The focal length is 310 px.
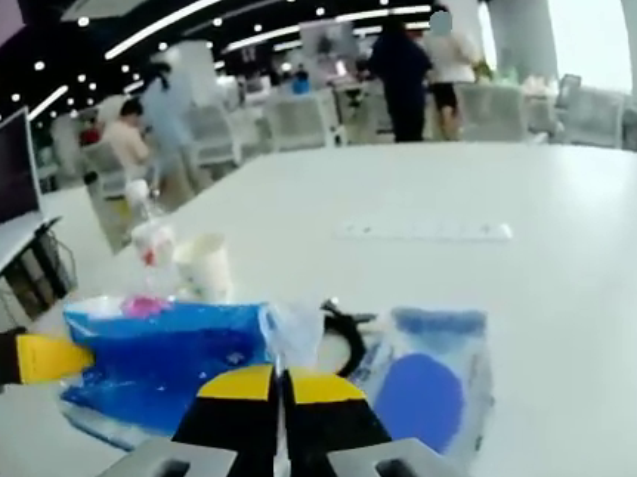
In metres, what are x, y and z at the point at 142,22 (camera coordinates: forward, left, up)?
(3.207, 2.439, 3.154)

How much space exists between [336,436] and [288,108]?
2.42m

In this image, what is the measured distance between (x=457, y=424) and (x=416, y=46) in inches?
103.41

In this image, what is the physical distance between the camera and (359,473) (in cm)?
5.0

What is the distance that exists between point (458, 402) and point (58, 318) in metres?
0.59

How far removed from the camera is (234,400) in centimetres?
8.0

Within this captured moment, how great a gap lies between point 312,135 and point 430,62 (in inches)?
46.91

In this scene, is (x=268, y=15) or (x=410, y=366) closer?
(x=410, y=366)

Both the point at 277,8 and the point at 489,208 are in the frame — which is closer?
the point at 489,208

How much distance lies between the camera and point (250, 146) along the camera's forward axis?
262.3cm

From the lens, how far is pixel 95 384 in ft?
0.42

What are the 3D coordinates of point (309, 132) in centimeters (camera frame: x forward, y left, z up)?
(224.5, 5.4, 79.1)

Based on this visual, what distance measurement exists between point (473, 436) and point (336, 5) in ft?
20.86

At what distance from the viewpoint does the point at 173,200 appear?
2654mm

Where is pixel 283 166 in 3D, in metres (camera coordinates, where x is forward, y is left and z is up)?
(0.956, 0.108, 0.226)

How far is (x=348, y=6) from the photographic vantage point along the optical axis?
15.409 feet

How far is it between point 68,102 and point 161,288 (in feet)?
17.68

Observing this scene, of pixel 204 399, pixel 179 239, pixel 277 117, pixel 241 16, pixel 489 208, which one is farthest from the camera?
pixel 241 16

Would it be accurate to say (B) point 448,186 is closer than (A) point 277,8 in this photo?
Yes

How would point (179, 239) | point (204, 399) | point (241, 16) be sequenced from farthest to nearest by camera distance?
point (241, 16) → point (179, 239) → point (204, 399)

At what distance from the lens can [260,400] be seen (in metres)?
0.08

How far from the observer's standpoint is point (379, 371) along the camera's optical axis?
0.859 ft

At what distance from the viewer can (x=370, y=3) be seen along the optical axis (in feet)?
15.15
